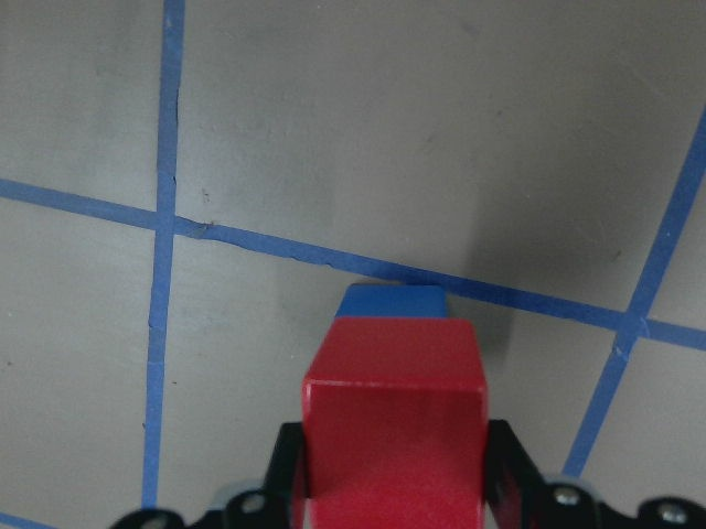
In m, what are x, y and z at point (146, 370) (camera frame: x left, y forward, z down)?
(0.120, 0.295, 0.061)

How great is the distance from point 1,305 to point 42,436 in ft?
0.29

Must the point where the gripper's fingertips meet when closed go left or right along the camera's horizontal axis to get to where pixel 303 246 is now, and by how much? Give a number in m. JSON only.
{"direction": "left", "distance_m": 0.037}

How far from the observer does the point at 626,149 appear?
221mm

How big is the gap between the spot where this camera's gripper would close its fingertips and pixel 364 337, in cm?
3.6

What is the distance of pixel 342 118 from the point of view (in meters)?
0.23

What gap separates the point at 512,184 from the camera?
233 mm

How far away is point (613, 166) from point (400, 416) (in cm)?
15.7

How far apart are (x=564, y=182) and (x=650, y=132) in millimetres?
39

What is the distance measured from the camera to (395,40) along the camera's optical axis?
0.22 meters

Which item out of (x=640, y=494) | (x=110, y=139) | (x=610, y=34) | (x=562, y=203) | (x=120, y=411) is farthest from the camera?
(x=120, y=411)

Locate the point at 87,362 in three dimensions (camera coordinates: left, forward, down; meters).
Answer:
(0.156, 0.298, 0.057)

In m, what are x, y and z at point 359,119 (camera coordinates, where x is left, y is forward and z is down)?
(-0.002, 0.233, -0.066)

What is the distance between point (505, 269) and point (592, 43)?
10.3cm

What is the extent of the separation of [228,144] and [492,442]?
178 mm

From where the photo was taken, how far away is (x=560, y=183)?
9.04 inches

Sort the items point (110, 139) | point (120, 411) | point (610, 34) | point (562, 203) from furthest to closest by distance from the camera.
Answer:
point (120, 411) → point (110, 139) → point (562, 203) → point (610, 34)

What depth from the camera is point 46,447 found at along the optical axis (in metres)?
0.33

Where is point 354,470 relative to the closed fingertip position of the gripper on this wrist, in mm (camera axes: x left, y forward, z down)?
(12, -18, -1)

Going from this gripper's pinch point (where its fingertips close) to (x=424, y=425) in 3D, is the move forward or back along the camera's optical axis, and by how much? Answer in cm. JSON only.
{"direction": "back", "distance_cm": 2.2}

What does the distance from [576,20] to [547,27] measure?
11 millimetres

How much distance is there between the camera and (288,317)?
10.65 inches

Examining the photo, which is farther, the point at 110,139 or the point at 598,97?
the point at 110,139

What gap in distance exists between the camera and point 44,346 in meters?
0.30

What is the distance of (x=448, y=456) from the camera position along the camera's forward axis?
0.14 m

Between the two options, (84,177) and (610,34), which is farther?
(84,177)

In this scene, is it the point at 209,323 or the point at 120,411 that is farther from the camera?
the point at 120,411
